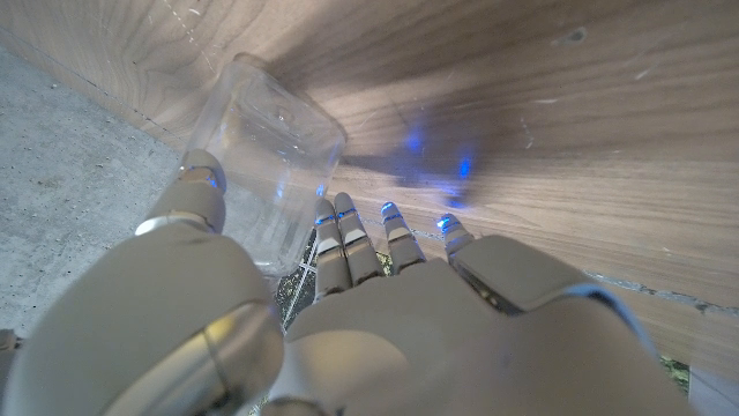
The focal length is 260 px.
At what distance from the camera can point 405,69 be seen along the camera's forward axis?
0.110 m

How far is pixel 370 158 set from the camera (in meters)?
0.204

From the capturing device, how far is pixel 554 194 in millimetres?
140

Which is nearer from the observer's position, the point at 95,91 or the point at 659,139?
the point at 659,139

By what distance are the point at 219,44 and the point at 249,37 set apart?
0.107ft

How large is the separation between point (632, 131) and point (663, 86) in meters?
0.019

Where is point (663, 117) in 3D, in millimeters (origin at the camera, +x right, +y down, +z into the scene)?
(95, -28, 82)

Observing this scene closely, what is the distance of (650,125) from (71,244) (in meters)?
0.902

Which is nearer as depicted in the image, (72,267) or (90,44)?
(90,44)

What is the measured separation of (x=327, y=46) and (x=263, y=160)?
6.3 cm

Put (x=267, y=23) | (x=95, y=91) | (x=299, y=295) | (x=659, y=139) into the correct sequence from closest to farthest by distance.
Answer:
(x=659, y=139) → (x=267, y=23) → (x=95, y=91) → (x=299, y=295)

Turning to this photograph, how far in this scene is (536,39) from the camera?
7.8 centimetres

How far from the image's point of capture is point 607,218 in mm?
139

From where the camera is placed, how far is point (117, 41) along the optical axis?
218mm

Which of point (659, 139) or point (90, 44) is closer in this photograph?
point (659, 139)

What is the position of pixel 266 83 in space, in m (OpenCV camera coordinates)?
(-0.052, -0.063, 0.137)

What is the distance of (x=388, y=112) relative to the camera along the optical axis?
0.463ft

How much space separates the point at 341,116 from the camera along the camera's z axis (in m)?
0.157

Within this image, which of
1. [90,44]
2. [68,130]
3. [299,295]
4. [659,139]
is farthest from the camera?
[299,295]

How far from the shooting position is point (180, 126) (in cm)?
39.5

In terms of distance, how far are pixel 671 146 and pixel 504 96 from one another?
0.056 meters

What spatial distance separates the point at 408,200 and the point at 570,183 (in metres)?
0.133

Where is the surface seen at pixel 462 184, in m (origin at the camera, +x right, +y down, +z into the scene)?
(0.067, -0.018, 0.175)
